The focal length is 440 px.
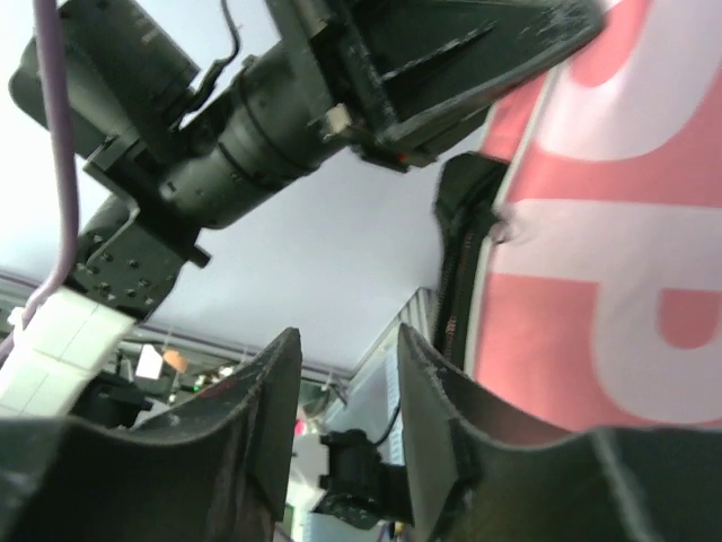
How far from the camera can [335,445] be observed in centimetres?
48.5

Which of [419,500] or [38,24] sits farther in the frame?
[38,24]

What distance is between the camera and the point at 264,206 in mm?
605

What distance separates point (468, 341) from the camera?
0.567 feet

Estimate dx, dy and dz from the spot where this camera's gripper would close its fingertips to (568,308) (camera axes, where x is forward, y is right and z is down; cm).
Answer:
(1.0, 7.9, -0.8)

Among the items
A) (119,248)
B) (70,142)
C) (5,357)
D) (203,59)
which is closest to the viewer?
(70,142)

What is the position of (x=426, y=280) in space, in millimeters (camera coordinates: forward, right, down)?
(711, 106, 9)

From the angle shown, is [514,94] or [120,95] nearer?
[514,94]

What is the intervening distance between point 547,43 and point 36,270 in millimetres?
804

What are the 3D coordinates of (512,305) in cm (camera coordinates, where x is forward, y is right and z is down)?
(16.6, 5.7, 1.1)

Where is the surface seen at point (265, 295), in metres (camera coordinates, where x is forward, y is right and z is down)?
(0.734, -0.158, 0.034)

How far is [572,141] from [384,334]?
26.18 inches

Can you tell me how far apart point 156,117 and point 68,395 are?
0.23 m

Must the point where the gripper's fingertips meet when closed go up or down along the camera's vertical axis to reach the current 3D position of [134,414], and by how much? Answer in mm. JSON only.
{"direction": "down", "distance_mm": 115}

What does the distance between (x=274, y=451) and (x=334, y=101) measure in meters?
0.13

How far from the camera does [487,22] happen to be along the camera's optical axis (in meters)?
0.16

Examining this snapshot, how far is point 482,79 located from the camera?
6.46 inches

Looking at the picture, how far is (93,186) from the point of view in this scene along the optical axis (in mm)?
534

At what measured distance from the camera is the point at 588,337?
15.8 cm

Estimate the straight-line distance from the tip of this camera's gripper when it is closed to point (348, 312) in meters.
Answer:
0.62

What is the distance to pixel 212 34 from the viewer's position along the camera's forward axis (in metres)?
0.45

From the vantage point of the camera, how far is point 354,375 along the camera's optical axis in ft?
2.87

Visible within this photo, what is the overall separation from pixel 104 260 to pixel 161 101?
9.2cm

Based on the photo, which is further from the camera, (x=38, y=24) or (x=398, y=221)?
(x=398, y=221)

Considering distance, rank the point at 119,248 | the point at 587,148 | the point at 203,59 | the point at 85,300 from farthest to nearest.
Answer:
the point at 203,59 > the point at 85,300 > the point at 119,248 > the point at 587,148

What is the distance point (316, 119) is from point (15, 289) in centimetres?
76.5

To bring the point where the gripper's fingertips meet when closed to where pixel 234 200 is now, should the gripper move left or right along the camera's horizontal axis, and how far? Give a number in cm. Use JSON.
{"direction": "left", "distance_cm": 6.1}
